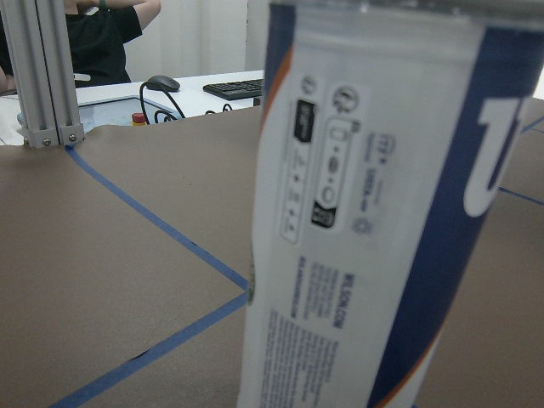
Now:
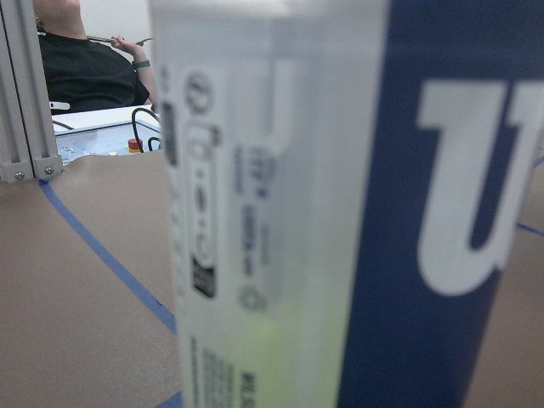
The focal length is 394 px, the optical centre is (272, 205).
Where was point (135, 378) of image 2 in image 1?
[185, 297]
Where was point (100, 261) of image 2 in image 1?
[136, 213]
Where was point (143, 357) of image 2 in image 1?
[188, 282]
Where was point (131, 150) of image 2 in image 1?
[135, 123]
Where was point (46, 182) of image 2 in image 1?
[71, 147]
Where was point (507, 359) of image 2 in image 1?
[482, 284]
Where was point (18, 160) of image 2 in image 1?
[45, 127]
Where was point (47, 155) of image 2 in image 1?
[70, 123]
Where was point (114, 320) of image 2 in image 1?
[158, 257]
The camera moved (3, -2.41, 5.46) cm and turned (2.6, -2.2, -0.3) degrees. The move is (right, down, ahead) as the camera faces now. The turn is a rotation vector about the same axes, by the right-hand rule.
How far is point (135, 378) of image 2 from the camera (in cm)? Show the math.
In image 1: (185, 297)
Lens distortion: small
With the camera's turn undone = (185, 297) rotated by (-2.6, 2.2, 0.3) degrees = (199, 315)
Disparity in x = 199 − 135 = 64 px
Pixels from centre = 199 − 272 = -73 px
Depth = (focal length × move right − pixels from centre × move ahead) / disparity = (394 × 3 − (-73) × 5.46) / 64 = (1182 − (-398.58)) / 64 = 1580.58 / 64 = 24.7 cm
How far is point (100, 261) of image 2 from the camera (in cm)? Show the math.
In image 1: (136, 213)
Lens distortion: small
With the camera's turn undone = (136, 213) rotated by (-2.6, 2.2, 0.3) degrees = (152, 230)
Disparity in x = 152 − 100 = 52 px
Pixels from centre = 152 − 272 = -120 px
Depth = (focal length × move right − pixels from centre × move ahead) / disparity = (394 × 3 − (-120) × 5.46) / 52 = (1182 − (-655.2)) / 52 = 1837.2 / 52 = 35.3 cm
